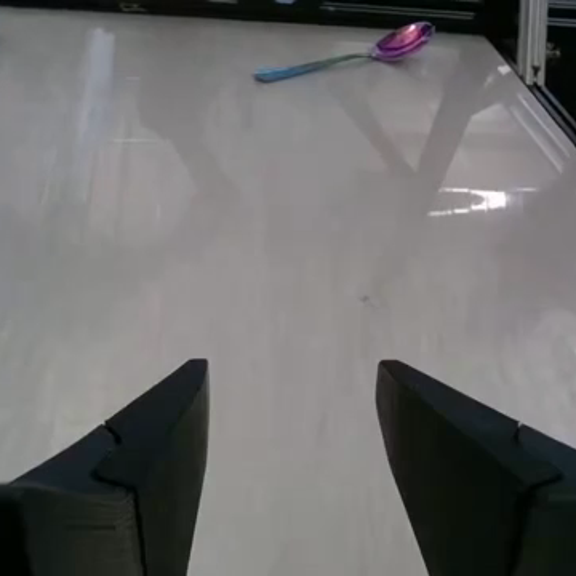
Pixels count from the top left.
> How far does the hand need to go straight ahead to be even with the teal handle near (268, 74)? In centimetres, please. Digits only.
43.5
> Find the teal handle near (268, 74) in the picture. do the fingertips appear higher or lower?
lower
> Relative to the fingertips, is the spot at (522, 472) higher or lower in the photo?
lower
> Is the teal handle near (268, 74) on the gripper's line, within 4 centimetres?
no
